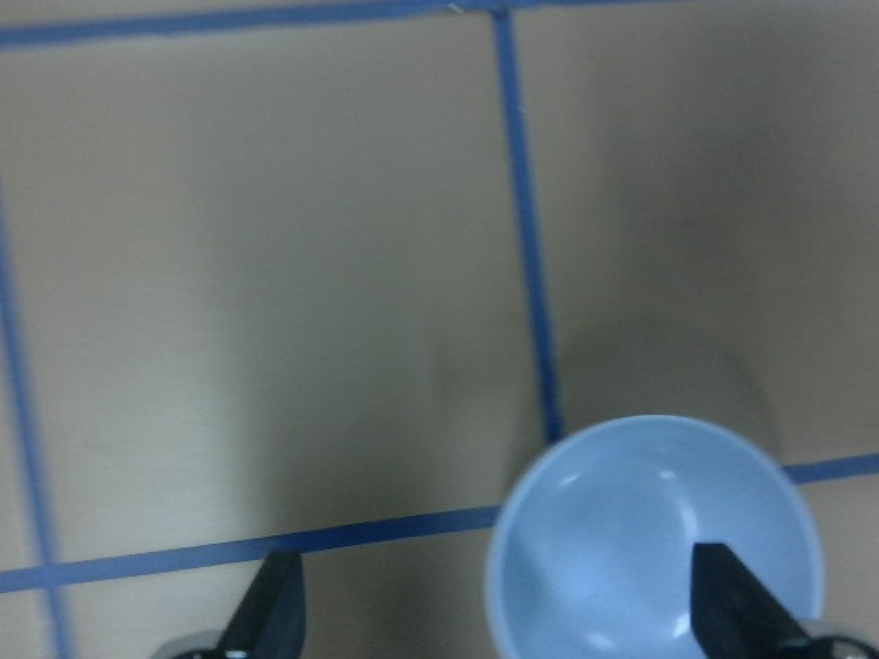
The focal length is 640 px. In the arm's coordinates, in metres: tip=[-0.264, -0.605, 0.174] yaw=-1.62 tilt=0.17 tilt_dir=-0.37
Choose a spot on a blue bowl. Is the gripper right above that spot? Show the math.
Blue bowl: at (599, 527)
Spot straight below the gripper: (452, 457)
Gap right in the picture: about 0.077 m
Gap up in the picture: about -0.038 m
Picture right, in the arm's axes = (cos(yaw), sin(yaw)) = (cos(-1.62), sin(-1.62)) = (-0.049, -0.999)
Picture up, in the arm's axes = (-sin(yaw), cos(yaw)) = (0.999, -0.049)
Move = gap right * picture right + gap up * picture up = 0.077 * (-0.049, -0.999) + (-0.038) * (0.999, -0.049) = (-0.042, -0.075) m
New position = tip + move = (-0.264, -0.605) + (-0.042, -0.075) = (-0.306, -0.680) m
Distance to move = sqrt((-0.042)^2 + (-0.075)^2) = 0.086 m
Lined up (within 0.02 m)? 0.086 >= 0.02, so no
